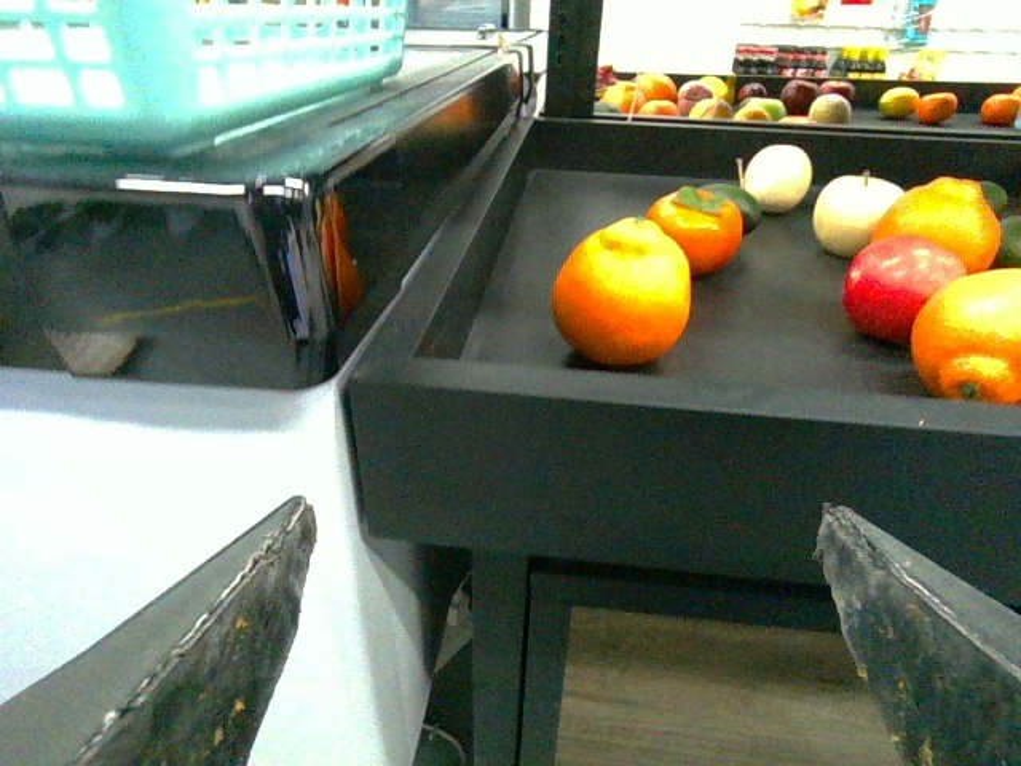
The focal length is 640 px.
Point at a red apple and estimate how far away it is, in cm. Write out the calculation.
Position in the image: (895, 275)
Edge pixels: (857, 329), (930, 241)
Size in the image = √((930 − 857)² + (329 − 241)²) = 114 px
True size ≈ 7.7 cm
Depth = focal length × true size / size in the image = 640 × 7.7 / 114 = 43.2 cm
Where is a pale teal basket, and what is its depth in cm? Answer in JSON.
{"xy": [165, 75], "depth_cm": 19.6}
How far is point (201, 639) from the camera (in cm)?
7.0
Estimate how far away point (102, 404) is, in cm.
23.2
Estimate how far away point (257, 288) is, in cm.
19.4
